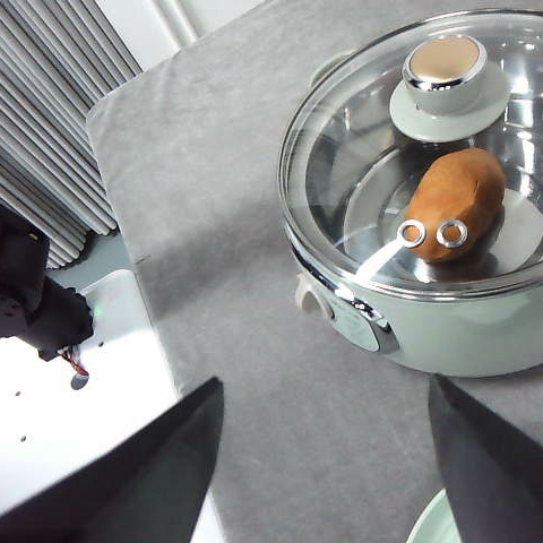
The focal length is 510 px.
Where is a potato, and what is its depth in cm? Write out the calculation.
Position in the image: (462, 189)
Edges: (426, 259), (484, 150)
Apparent span = √((484 - 426)² + (259 - 150)²) = 123 px
Actual span ≈ 8.9 cm
Depth = focal length × actual span / apparent span = 510 × 8.9 / 123 = 36.9 cm
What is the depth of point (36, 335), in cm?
46.9
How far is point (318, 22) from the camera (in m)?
0.68
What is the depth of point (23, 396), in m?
0.49
